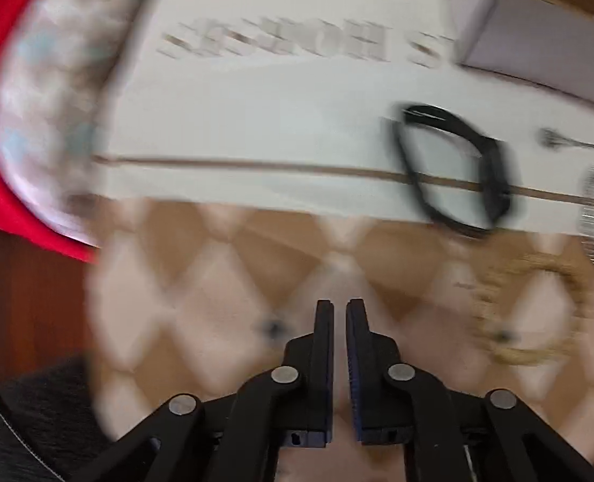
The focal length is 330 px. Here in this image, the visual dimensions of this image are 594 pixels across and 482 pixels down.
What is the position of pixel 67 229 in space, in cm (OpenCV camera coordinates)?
(-23.4, -0.8, 27.4)

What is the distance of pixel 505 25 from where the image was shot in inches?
4.62

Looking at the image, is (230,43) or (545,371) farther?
(230,43)

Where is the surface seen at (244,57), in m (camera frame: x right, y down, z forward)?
(-0.034, -0.108, 0.172)

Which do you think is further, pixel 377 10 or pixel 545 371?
pixel 377 10

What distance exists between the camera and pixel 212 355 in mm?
157

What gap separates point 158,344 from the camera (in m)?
0.160

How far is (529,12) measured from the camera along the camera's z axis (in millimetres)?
101

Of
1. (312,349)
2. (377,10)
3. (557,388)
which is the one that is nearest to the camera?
(312,349)

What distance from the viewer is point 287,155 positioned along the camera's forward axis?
0.163 metres

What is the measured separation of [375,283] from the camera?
153mm

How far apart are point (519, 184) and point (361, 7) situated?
0.485 feet

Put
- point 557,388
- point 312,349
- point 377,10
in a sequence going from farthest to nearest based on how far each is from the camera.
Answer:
1. point 377,10
2. point 557,388
3. point 312,349

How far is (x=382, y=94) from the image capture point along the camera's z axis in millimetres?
162

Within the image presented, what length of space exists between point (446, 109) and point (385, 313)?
115 mm

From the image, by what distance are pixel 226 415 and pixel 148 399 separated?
0.123 metres

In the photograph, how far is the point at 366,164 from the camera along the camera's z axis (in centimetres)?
15.9

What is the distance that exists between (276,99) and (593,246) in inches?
8.34

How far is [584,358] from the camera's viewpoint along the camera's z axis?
136 mm

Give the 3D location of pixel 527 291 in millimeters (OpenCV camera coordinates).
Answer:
(123, 30, 145)

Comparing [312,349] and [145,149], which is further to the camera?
[145,149]

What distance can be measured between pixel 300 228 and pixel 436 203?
6.9cm

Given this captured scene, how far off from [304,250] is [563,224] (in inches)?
5.98
